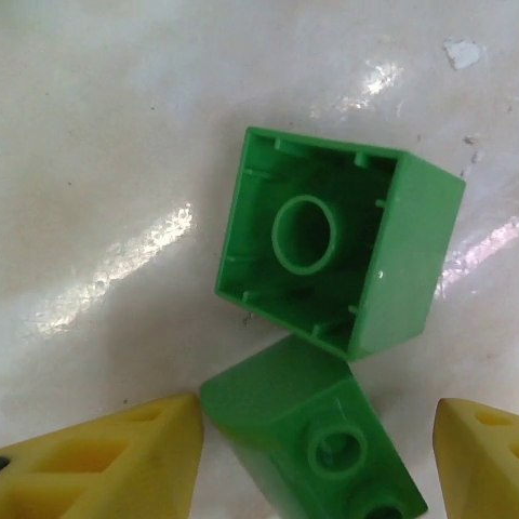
the larger green lego at [340, 231] how wide
Tell me briefly. The larger green lego at [340, 231] measures 1.6 inches across.
Depth estimate for the larger green lego at [340, 231], please. Use a full sentence. Seen from the camera, the larger green lego at [340, 231] lies at a depth of 2.6 inches.
